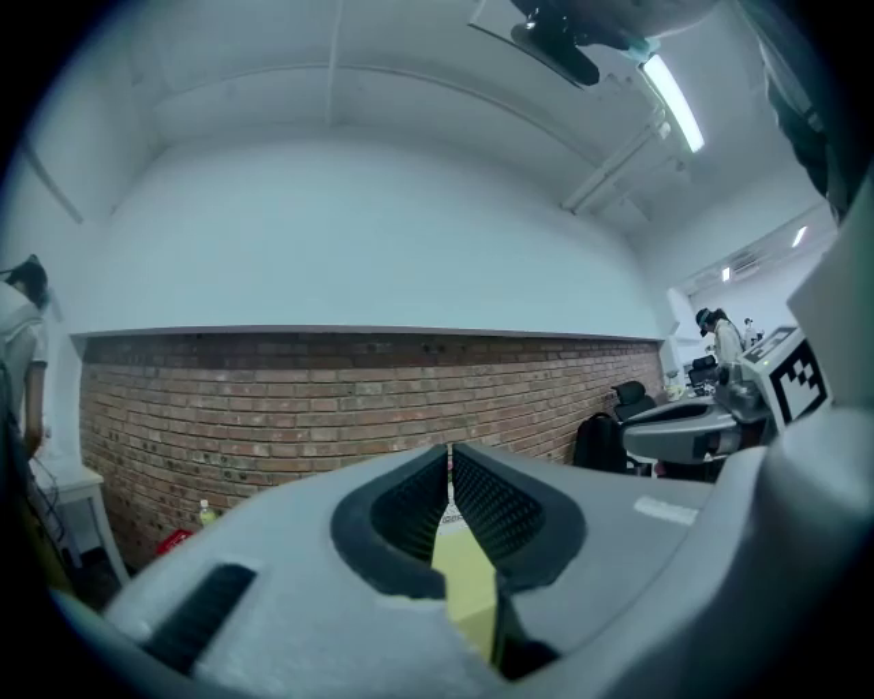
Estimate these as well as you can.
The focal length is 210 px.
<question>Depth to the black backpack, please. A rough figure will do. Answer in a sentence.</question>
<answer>It's roughly 0.89 m from the lens.</answer>
